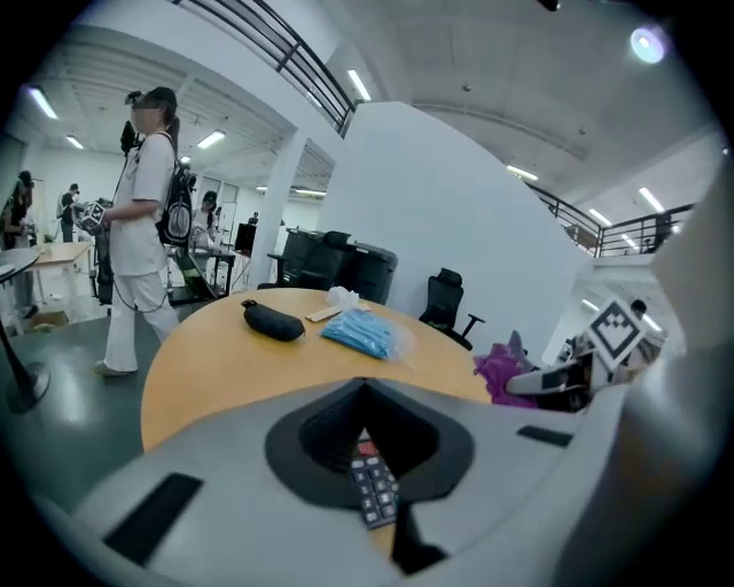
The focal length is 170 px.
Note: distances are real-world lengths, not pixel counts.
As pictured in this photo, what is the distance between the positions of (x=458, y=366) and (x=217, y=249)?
105.49 inches

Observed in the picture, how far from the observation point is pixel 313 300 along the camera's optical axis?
711mm

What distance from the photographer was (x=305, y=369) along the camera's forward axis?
1.090 feet

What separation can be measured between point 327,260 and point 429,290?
1.209m

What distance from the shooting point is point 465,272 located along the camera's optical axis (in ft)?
6.598

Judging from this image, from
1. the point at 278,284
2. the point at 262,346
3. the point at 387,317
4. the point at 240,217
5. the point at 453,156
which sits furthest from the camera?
the point at 240,217

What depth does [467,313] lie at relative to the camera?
6.734 feet

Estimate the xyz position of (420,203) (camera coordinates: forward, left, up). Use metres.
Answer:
(2.094, -0.746, 1.185)

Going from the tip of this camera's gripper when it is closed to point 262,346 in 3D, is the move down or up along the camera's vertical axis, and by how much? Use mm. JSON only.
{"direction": "down", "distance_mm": 70}

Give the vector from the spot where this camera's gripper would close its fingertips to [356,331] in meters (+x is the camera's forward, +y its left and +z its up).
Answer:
(0.374, 0.031, -0.059)

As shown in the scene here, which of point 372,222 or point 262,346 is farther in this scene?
point 372,222

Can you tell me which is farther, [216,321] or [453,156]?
[453,156]

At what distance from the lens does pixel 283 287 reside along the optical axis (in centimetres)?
159.3

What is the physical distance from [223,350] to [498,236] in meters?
2.627

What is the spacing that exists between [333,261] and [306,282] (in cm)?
40.5

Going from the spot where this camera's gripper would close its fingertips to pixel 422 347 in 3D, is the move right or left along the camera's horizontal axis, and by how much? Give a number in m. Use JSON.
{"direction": "right", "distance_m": 0.203}

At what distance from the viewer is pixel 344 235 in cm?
163.8

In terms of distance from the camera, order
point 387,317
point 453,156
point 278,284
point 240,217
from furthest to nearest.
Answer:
point 240,217 → point 453,156 → point 278,284 → point 387,317

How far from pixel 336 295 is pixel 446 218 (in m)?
2.003

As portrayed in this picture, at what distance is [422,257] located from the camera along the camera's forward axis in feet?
7.145

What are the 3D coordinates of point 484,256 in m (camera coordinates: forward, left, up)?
(1.901, -1.514, 0.457)

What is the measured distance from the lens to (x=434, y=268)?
7.031ft

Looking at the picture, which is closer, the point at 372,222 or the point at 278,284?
the point at 278,284

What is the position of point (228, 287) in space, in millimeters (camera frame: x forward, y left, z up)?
(1849, 1696, 66)

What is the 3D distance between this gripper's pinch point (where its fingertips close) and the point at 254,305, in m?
0.399

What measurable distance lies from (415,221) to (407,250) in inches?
15.75

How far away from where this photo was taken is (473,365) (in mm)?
561
